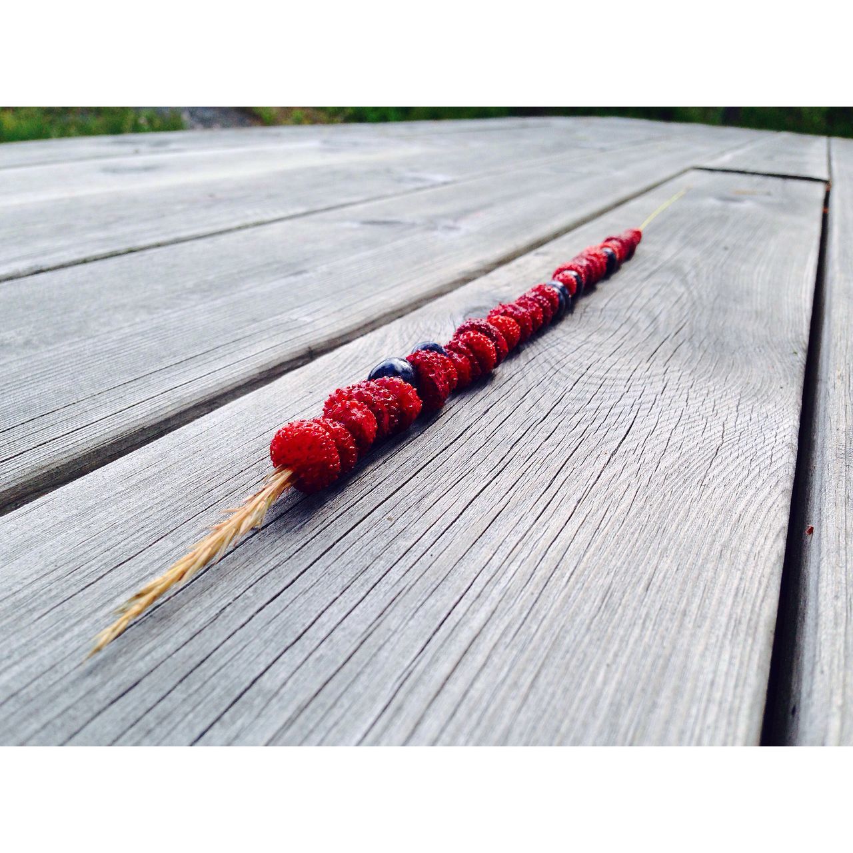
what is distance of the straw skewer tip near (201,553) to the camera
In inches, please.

~6.1in

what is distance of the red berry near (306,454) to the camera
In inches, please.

~6.8in

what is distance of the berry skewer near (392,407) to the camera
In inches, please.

~7.6in

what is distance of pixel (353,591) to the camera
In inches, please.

~6.2in

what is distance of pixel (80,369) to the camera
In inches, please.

~8.5in

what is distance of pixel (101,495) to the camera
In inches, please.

~6.9in

